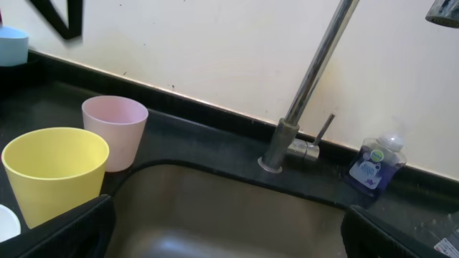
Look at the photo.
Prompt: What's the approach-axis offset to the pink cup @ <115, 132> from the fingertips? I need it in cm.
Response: 16.6 centimeters

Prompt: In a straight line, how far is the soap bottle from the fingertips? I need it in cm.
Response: 42.2 centimeters

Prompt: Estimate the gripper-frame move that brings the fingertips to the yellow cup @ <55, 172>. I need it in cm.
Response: left by 17.6 centimeters; down by 7.1 centimeters; forward by 11.4 centimeters

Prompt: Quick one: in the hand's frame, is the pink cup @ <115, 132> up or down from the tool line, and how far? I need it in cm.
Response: down by 5.4 centimeters

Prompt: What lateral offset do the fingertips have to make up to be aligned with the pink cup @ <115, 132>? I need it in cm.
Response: left by 13.5 centimeters

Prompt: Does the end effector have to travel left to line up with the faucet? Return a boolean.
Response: false

